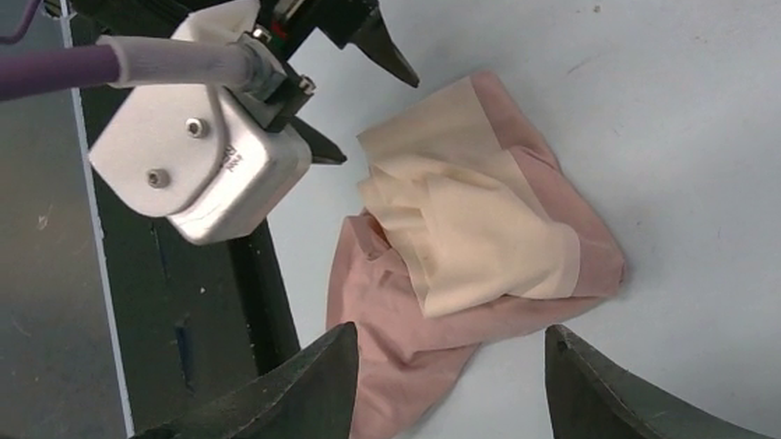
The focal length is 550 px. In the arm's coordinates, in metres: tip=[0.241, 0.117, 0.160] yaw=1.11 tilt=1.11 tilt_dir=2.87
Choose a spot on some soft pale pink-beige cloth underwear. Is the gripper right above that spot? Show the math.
Soft pale pink-beige cloth underwear: pixel (472, 248)
Where the gripper would land: (556, 358)
Offset right in the picture ≈ -0.029 m
Offset up in the picture ≈ 0.052 m
Picture right, in the arm's axes = (cos(yaw), sin(yaw)) = (cos(1.11), sin(1.11)) = (0.445, 0.896)
Picture up, in the arm's axes = (-sin(yaw), cos(yaw)) = (-0.896, 0.445)
Move = offset right × picture right + offset up × picture up = -0.029 × (0.445, 0.896) + 0.052 × (-0.896, 0.445) = (-0.059, -0.003) m
New position = tip + move = (0.241, 0.117) + (-0.059, -0.003) = (0.182, 0.114) m
Distance to move = √((-0.059)² + (-0.003)²) = 0.059 m
Lined up (within 0.02 m)? 0.059 ≥ 0.02, so no
